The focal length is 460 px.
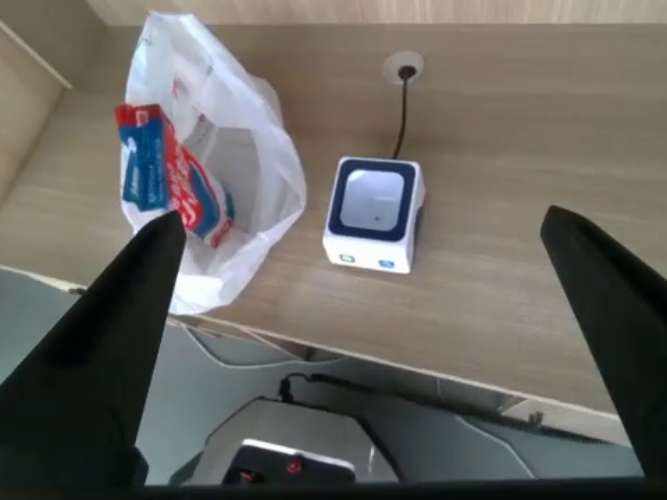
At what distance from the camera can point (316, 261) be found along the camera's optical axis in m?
0.55

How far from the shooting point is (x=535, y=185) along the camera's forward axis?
0.52 meters

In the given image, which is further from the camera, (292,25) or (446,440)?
(446,440)

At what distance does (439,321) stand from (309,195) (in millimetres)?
229

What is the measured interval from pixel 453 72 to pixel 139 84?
39.7 centimetres

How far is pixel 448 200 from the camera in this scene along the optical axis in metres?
0.54

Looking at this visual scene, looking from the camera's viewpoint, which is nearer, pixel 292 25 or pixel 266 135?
pixel 266 135

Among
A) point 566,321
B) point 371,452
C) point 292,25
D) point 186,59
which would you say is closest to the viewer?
point 566,321

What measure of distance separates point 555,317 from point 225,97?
19.06 inches

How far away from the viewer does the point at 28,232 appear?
675 millimetres

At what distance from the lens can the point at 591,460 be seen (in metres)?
1.01

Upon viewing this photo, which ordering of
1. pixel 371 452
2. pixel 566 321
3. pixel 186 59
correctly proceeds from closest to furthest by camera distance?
pixel 566 321 → pixel 186 59 → pixel 371 452

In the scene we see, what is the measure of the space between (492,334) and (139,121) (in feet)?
1.45

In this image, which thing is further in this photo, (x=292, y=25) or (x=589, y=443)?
(x=589, y=443)

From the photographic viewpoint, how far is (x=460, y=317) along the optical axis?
486mm

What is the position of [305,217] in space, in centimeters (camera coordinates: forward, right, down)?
(57.5, -3.5, -4.1)

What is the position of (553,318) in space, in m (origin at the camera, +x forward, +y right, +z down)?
(0.464, 0.224, 0.070)

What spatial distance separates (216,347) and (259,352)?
0.13m

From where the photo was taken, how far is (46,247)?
65.4 centimetres

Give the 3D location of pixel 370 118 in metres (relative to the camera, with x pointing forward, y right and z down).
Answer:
(0.610, 0.050, -0.177)

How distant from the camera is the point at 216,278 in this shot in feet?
1.55

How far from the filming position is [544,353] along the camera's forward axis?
0.45m

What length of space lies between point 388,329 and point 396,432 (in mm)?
722
